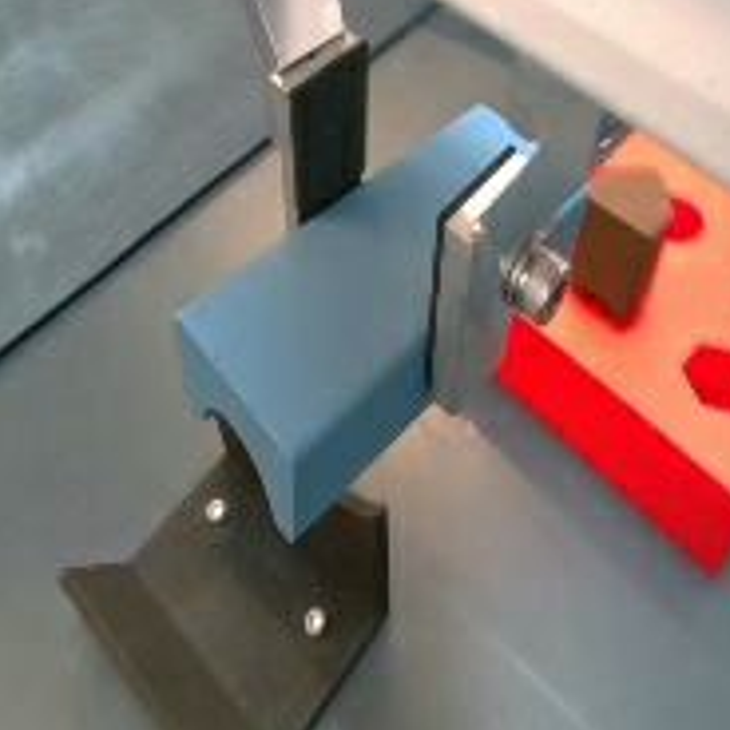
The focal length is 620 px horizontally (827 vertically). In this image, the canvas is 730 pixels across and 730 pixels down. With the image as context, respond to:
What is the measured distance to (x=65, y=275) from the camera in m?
0.437

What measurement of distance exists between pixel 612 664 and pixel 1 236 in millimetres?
426

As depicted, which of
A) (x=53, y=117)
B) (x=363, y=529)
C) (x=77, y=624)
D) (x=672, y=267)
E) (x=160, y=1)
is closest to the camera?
(x=363, y=529)

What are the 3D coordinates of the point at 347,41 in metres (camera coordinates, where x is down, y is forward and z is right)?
(-0.055, 0.144, -0.004)

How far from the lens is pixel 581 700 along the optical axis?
0.930 feet

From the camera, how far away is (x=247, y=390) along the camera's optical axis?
124mm

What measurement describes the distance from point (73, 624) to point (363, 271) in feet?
0.850

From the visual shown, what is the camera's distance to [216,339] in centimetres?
13.2

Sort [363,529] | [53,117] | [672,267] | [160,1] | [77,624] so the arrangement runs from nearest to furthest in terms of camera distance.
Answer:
[363,529] < [77,624] < [672,267] < [53,117] < [160,1]

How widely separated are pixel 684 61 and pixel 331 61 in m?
0.090

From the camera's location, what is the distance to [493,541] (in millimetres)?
329

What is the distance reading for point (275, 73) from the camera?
139 mm

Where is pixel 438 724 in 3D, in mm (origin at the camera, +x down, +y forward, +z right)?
(126, 281, 34)

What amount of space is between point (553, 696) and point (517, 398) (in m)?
0.137

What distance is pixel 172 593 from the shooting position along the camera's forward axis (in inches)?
12.39

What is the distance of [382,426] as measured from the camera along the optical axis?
5.40 inches

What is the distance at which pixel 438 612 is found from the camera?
31.0 centimetres

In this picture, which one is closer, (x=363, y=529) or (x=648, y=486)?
(x=363, y=529)

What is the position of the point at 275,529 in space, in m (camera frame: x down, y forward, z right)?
(0.067, 0.330, -0.048)

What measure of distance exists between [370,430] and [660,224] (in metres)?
0.225

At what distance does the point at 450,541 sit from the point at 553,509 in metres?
0.059

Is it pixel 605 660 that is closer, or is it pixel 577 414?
pixel 605 660

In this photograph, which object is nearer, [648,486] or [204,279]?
[648,486]
